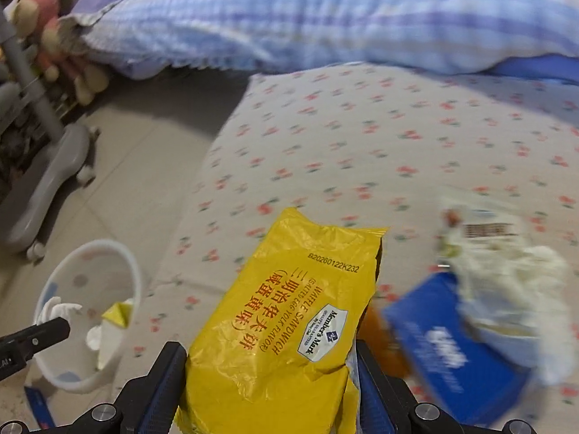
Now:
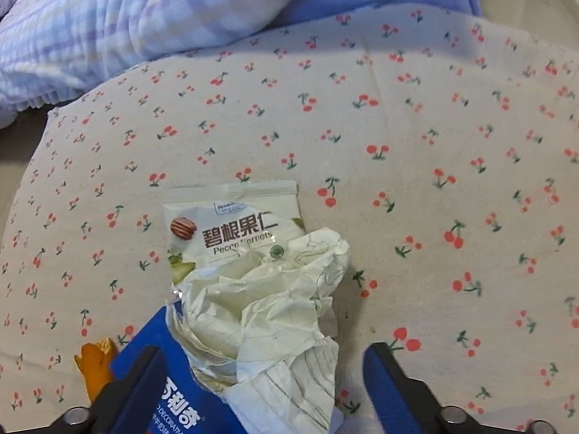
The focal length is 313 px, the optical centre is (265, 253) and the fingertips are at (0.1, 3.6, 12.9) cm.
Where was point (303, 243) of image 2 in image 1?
[534, 251]
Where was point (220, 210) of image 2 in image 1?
[477, 212]
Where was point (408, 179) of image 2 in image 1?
out of view
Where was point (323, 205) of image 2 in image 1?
[534, 229]
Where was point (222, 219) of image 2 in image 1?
[478, 220]
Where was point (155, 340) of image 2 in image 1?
[428, 297]
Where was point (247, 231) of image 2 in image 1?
[497, 233]
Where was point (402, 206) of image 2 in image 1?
out of view
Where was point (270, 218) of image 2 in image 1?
[512, 229]
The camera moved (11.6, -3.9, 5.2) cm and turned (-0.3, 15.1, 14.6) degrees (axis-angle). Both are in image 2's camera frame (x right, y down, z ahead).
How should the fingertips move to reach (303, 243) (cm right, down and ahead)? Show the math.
Same point in image 1: (534, 251)
Lens distortion: too large to triangulate
Estimated depth: about 13.5 cm
Right of the camera = (x - centre x) * depth / focal length = (303 - 265) * 13.5 / 313 = 1.6 cm
Down from the camera = (y - centre y) * depth / focal length = (243 - 253) * 13.5 / 313 = -0.4 cm
Offset = (right, down, depth) - fingertips = (1.6, -0.4, 13.5) - (0.1, 3.6, 12.9) = (1.5, -4.0, 0.6) cm
Between the fingers? no
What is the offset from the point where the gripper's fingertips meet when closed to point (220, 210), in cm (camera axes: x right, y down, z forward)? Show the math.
Same point in image 1: (477, 212)
Lens distortion: too large to triangulate
Estimated depth: about 17.6 cm
Right of the camera = (x - centre x) * depth / focal length = (220 - 265) * 17.6 / 313 = -2.5 cm
Down from the camera = (y - centre y) * depth / focal length = (210 - 253) * 17.6 / 313 = -2.4 cm
Offset = (right, down, depth) - fingertips = (-2.5, -2.4, 17.6) - (0.1, 3.6, 12.9) = (-2.6, -6.0, 4.7) cm
Between the fingers? no
